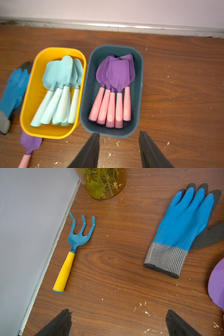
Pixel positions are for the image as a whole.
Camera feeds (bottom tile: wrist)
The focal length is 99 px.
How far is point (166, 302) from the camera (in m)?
0.212
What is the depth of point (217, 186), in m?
0.268
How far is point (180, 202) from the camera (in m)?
0.250
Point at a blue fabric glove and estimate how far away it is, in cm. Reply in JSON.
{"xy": [181, 225], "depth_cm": 23.7}
